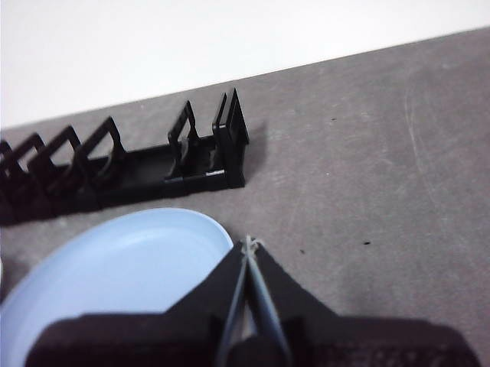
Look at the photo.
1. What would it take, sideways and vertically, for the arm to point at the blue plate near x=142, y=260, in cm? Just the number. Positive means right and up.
-10.4, -11.8
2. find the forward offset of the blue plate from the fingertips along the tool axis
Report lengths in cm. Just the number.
16.7
